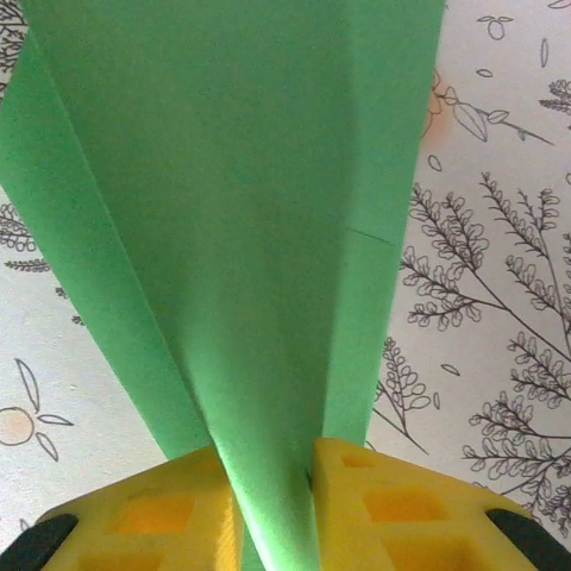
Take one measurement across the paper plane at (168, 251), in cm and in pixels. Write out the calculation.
Physical size ≈ 8.4 cm
Edge pixels: (29, 227), (392, 292)
Apparent size = √((392 - 29)² + (292 - 227)²) = 369 px
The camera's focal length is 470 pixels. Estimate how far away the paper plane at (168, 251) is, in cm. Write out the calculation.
Distance from the camera = focal length · physical size / apparent size = 470 · 8.4 / 369 = 10.7 cm
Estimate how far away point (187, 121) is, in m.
0.104
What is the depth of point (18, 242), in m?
0.102
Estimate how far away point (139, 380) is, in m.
0.101
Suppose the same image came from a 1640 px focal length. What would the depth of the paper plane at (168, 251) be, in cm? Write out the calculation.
Distance from the camera = focal length · physical size / apparent size = 1640 · 8.4 / 369 = 37.3 cm
